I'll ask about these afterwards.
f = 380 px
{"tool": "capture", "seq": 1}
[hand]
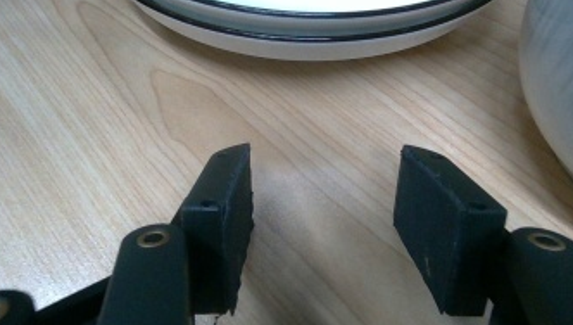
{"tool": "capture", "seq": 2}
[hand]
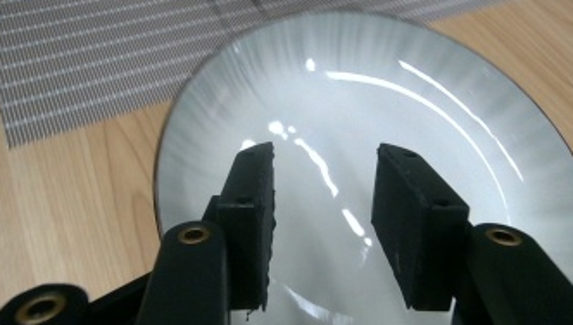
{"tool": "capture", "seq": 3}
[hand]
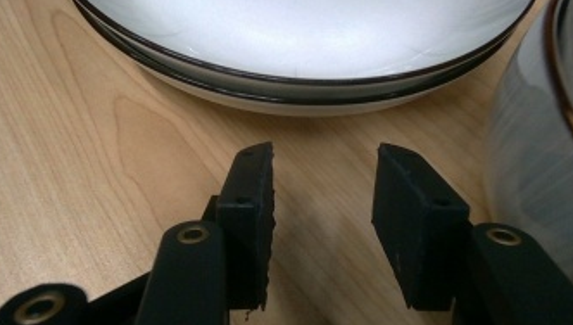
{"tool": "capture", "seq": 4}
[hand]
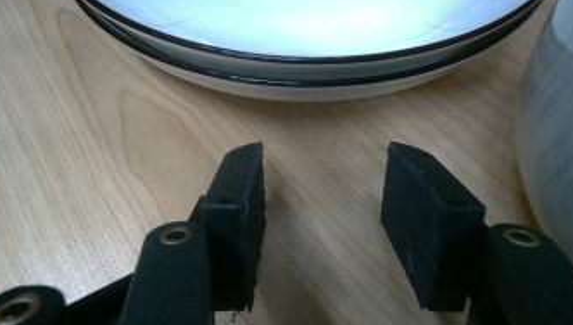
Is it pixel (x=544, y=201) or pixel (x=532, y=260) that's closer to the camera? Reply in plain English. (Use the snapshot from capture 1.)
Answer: Pixel (x=532, y=260) is nearer the lens.
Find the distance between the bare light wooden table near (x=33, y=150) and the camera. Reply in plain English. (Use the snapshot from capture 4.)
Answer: It's 123 mm away.
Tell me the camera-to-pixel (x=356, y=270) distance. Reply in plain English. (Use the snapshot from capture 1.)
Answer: Pixel (x=356, y=270) sits about 104 mm away.
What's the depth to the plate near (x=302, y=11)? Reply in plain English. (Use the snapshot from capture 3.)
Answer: Its depth is about 157 mm.
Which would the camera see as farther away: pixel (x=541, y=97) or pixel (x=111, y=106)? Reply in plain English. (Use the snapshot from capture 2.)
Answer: Pixel (x=541, y=97) is the more distant one.
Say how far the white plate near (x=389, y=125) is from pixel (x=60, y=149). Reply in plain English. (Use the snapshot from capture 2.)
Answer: Somewhere around 163 mm.
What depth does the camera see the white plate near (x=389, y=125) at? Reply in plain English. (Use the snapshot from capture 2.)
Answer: It's 200 mm away.
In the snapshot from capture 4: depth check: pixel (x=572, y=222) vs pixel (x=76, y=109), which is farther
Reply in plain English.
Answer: Pixel (x=76, y=109), by depth.
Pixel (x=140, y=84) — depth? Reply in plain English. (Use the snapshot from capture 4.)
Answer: 137 mm.
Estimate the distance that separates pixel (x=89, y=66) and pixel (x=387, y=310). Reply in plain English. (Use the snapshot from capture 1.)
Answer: Around 137 mm, point to point.
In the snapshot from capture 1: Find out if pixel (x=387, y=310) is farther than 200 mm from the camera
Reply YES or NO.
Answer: NO
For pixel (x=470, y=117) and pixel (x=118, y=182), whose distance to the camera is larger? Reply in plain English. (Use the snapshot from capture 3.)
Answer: Pixel (x=470, y=117) is deeper.
